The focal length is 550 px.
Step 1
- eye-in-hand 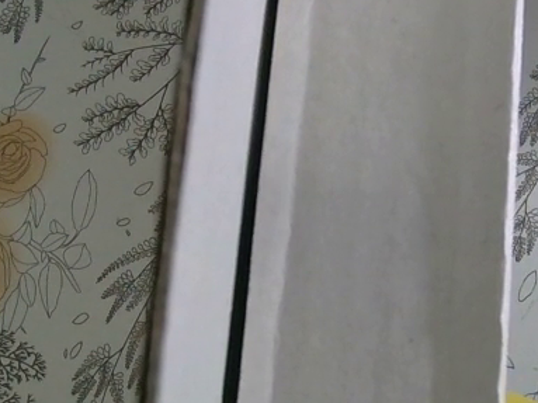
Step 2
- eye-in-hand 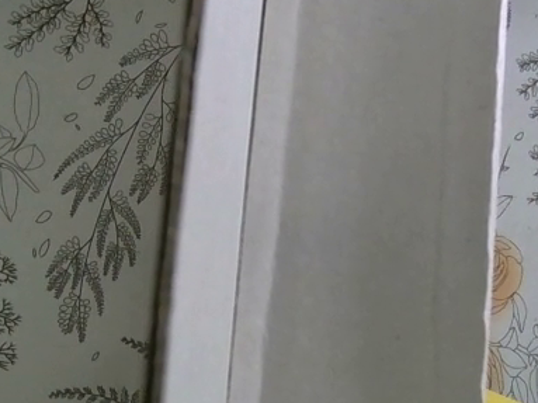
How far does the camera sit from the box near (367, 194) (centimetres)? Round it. 6 cm
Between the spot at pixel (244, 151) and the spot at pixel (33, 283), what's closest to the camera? The spot at pixel (244, 151)
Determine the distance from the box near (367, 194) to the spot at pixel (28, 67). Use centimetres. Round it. 17 cm
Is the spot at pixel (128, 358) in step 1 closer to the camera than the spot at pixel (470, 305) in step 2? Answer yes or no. No
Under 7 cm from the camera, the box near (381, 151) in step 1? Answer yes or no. Yes
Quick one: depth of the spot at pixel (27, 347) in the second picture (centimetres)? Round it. 19 cm
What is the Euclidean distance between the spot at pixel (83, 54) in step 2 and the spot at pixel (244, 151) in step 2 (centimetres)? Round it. 16 cm
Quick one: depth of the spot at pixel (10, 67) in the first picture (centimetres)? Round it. 20 cm
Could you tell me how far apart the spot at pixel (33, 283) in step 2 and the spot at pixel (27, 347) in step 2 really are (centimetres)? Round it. 2 cm
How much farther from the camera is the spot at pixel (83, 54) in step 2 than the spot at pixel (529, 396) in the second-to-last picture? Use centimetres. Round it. 3 cm
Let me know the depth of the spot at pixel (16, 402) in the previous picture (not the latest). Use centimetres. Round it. 19 cm
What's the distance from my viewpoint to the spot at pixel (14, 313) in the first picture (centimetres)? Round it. 19 cm
